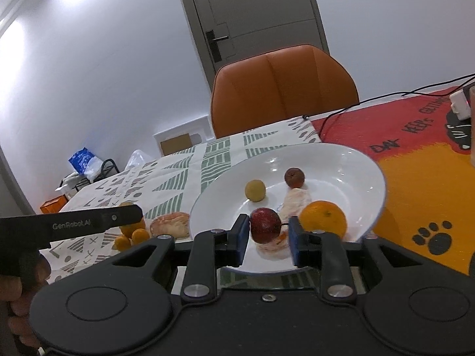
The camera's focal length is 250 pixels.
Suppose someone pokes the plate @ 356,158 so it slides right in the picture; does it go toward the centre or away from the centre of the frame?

away from the centre

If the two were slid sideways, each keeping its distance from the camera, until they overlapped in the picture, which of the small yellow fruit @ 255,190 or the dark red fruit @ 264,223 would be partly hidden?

the small yellow fruit

